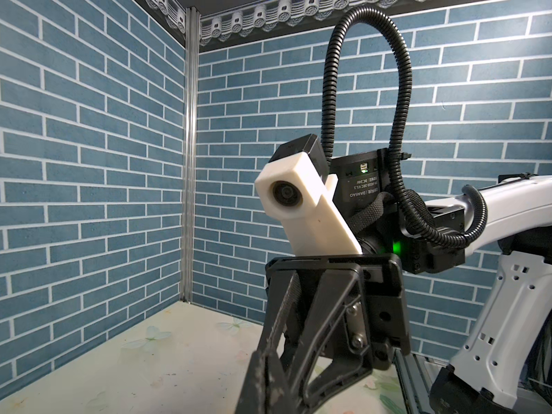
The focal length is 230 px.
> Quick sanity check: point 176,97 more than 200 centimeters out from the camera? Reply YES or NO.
NO
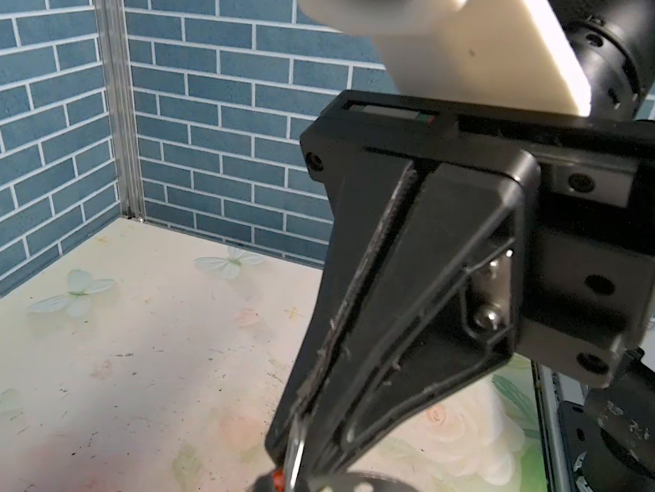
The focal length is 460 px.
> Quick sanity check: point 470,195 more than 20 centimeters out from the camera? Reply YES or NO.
NO
